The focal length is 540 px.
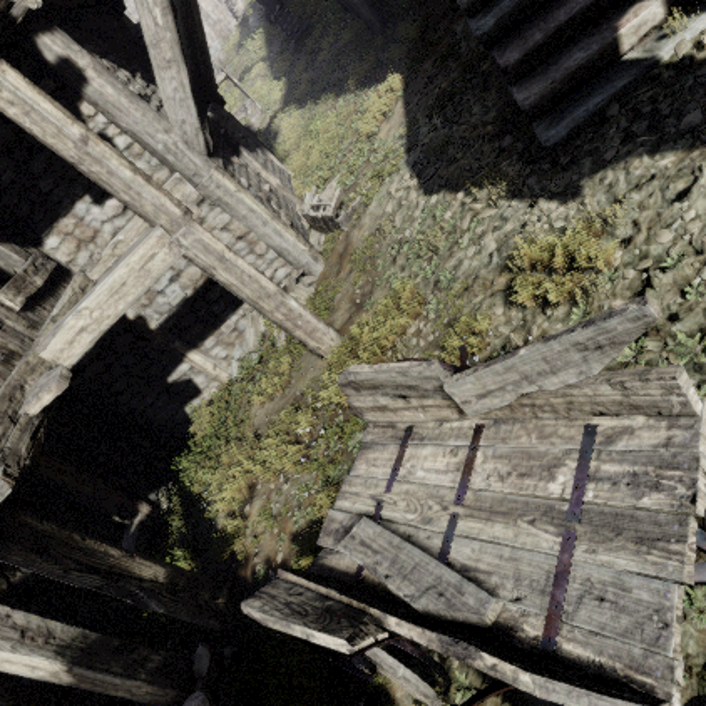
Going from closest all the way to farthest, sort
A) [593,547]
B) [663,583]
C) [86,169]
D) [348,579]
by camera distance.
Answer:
[663,583] → [593,547] → [348,579] → [86,169]

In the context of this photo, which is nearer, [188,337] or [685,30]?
[685,30]

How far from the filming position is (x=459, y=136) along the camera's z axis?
776 centimetres

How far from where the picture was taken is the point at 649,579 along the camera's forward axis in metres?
2.47

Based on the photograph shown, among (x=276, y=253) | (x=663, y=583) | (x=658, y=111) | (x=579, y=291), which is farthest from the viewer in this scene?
(x=276, y=253)

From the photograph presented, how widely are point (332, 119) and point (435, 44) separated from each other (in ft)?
11.0

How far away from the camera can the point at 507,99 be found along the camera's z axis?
7.18 m

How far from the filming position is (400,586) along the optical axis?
349cm

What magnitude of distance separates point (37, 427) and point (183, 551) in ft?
8.79

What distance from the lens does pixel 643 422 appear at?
9.43 ft

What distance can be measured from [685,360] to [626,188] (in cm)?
204

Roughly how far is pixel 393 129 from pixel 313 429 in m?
5.98

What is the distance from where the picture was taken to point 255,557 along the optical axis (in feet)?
22.0

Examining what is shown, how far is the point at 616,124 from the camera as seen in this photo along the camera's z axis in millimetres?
5305

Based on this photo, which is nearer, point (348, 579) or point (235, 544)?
point (348, 579)

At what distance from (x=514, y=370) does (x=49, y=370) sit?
19.3ft

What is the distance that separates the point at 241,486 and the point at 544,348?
18.5ft

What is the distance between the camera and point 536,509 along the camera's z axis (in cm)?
316

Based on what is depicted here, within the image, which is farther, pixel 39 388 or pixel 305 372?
pixel 305 372

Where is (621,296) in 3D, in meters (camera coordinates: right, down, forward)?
(2.30, -0.48, 4.33)

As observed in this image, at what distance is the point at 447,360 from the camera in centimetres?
562

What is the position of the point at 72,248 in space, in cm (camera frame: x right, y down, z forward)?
(-420, -161, 859)

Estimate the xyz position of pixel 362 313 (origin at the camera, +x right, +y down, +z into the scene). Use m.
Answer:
(0.17, -0.56, 7.55)
